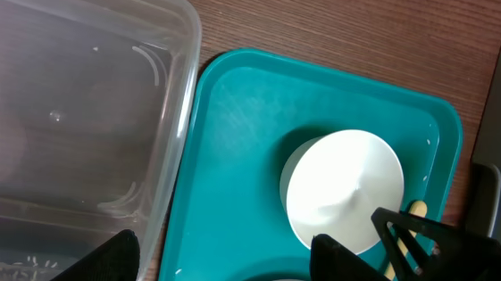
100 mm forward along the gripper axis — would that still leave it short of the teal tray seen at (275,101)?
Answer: Yes.
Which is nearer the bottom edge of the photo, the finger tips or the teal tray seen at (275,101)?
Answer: The finger tips.
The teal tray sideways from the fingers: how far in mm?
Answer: Right 49 mm.
